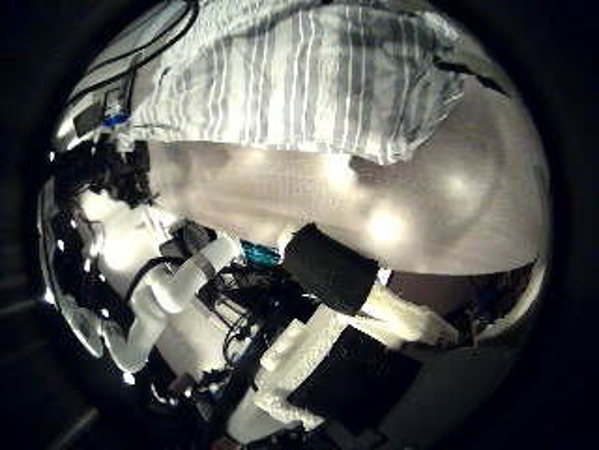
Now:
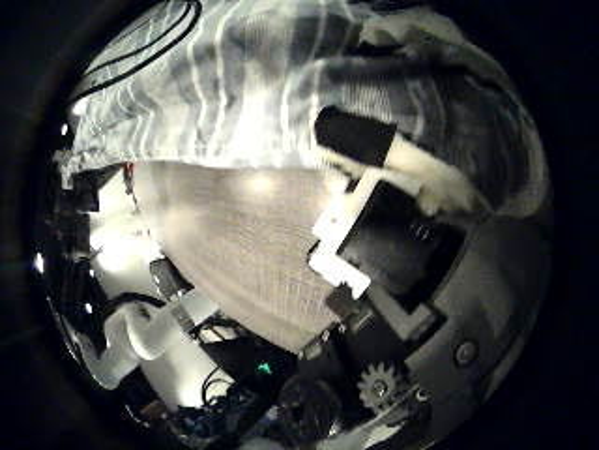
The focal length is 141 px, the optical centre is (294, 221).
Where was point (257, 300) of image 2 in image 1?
[270, 206]
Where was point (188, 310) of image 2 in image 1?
[209, 258]
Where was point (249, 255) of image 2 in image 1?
[265, 171]
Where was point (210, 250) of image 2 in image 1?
[236, 181]
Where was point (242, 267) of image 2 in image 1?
[260, 182]
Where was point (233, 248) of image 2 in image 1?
[254, 171]
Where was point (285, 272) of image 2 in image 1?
[286, 173]
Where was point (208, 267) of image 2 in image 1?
[233, 198]
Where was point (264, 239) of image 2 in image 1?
[274, 156]
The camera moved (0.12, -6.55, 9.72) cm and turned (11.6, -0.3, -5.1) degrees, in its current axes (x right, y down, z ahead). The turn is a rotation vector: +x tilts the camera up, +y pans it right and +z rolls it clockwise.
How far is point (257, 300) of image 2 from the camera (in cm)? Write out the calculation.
In image 1: (270, 206)
Lens distortion: too large to triangulate
Depth by eye ≈ 13.5 cm
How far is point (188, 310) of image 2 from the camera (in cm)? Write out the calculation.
In image 1: (209, 258)
Lens distortion: too large to triangulate
Depth by eye ≈ 28.3 cm
